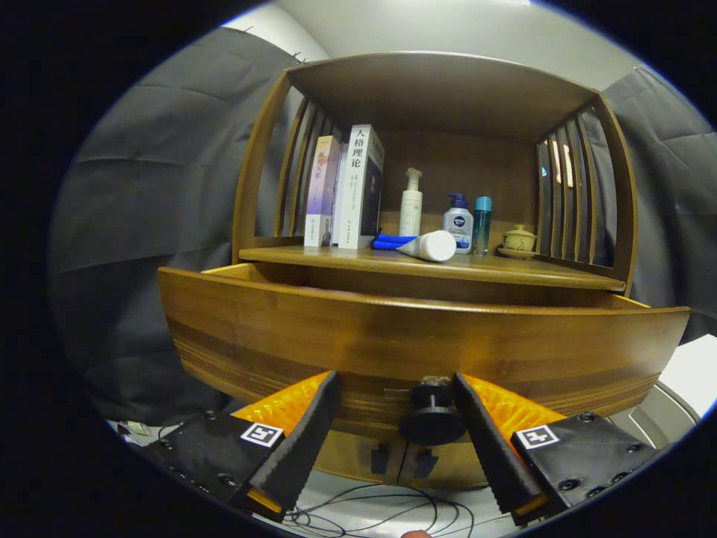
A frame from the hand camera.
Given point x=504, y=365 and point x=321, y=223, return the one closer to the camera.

Point x=504, y=365 is in front.

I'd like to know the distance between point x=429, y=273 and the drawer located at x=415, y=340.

roughly 0.132m

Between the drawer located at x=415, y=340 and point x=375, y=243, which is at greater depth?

Point x=375, y=243 is farther.

